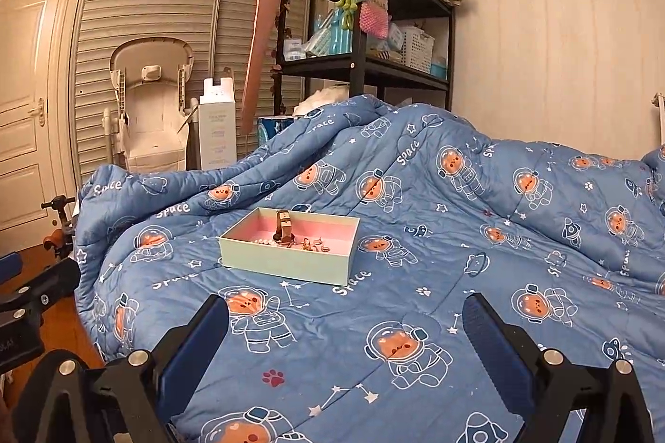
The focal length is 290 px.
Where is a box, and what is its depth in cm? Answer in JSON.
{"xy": [293, 259], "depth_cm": 40.0}
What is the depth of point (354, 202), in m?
0.640
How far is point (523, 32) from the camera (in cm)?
105.9
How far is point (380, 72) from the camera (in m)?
0.993
